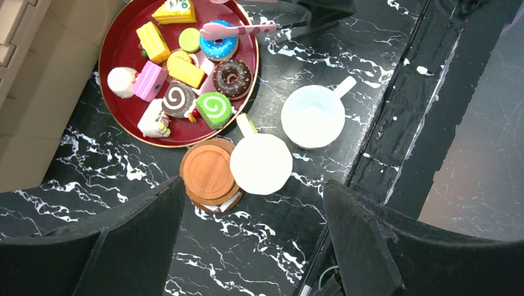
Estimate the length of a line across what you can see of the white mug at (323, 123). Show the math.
Real span ≈ 8.4 cm
Edges: (315, 85), (328, 144)
Span in pixels = √((328 − 315)² + (144 − 85)²) = 60 px
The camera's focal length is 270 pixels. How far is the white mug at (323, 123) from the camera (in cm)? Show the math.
Distance = focal length × real span ÷ span in pixels = 270 × 8.4 ÷ 60 = 37.8 cm
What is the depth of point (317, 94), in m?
0.373
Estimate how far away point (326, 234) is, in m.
0.447
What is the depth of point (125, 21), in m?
0.503
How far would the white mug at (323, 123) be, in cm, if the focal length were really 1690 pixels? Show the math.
Distance = focal length × real span ÷ span in pixels = 1690 × 8.4 ÷ 60 = 236.6 cm
